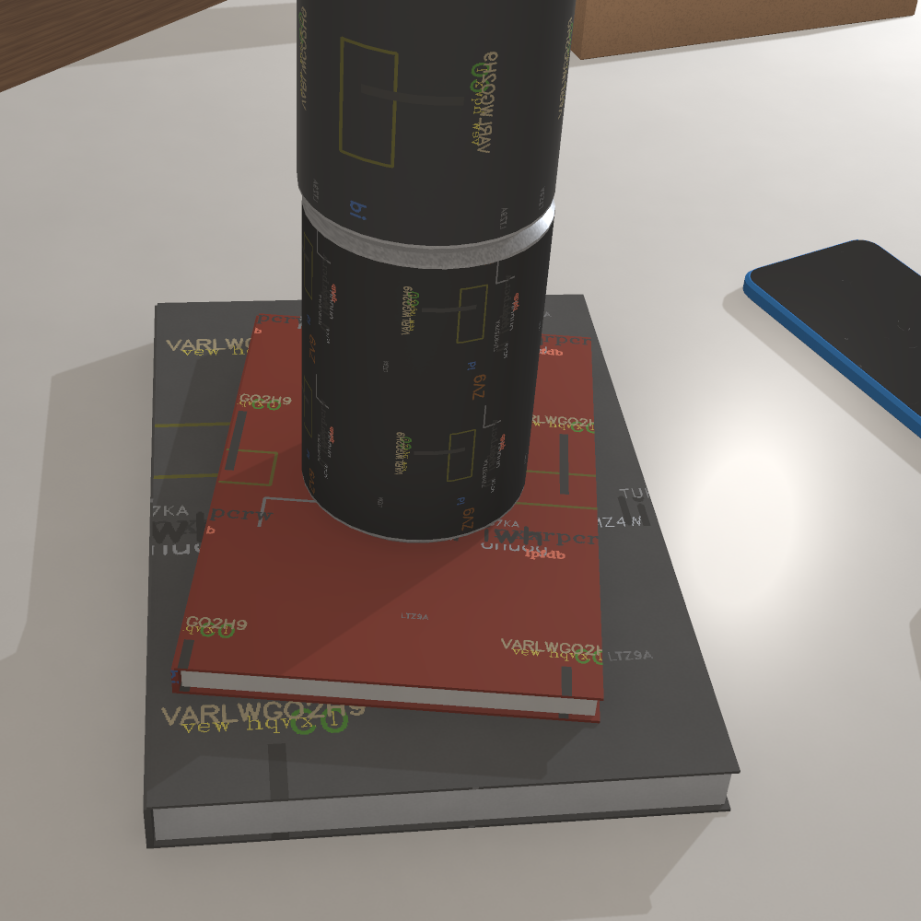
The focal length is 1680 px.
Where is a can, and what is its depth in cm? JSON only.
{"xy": [419, 379], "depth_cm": 48.5}
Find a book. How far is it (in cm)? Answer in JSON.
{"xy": [392, 600], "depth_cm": 51.0}
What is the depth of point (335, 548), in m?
0.526
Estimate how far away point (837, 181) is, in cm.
78.8
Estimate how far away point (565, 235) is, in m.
0.736
